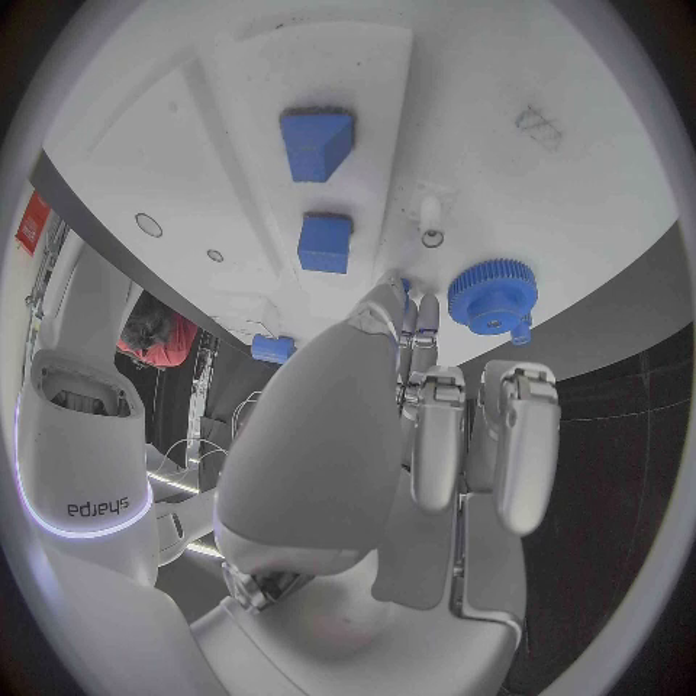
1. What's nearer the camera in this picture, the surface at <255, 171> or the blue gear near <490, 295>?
the surface at <255, 171>
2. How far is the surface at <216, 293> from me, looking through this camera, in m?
0.170 m
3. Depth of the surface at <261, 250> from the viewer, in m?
0.105 m
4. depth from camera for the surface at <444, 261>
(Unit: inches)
4.2 in
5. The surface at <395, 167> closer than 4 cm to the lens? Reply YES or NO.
NO
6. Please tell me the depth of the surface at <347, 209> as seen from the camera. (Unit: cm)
7.8 cm
